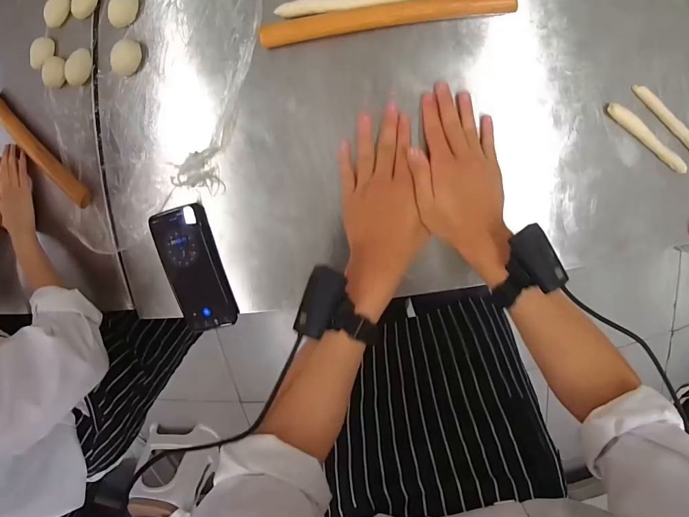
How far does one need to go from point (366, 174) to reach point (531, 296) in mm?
225

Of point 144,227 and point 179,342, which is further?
point 179,342

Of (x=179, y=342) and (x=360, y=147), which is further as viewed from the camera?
(x=179, y=342)

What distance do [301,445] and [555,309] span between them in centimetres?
28.3

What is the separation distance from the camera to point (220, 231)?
2.40 metres

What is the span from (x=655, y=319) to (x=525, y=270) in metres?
1.64

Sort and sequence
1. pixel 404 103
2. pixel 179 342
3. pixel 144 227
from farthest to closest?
1. pixel 179 342
2. pixel 144 227
3. pixel 404 103

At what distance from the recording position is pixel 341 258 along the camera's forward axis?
518mm

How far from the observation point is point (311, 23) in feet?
1.40

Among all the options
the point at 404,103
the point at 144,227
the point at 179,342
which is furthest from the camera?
the point at 179,342

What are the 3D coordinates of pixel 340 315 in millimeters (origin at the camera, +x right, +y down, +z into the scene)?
(-5, 56, 415)

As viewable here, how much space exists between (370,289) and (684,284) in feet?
5.49

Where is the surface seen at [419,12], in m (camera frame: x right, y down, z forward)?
(0.072, -0.274, 0.407)

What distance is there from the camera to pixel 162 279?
0.53m

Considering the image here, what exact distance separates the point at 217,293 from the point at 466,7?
0.46 m

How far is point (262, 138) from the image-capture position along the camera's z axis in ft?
1.57

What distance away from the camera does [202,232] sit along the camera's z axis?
513mm

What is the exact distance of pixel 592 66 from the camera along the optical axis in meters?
0.42

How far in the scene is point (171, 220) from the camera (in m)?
0.51

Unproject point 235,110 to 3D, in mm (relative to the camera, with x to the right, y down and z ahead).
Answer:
(-137, -170, 471)

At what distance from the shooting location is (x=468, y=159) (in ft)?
1.44

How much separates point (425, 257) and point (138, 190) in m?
0.39
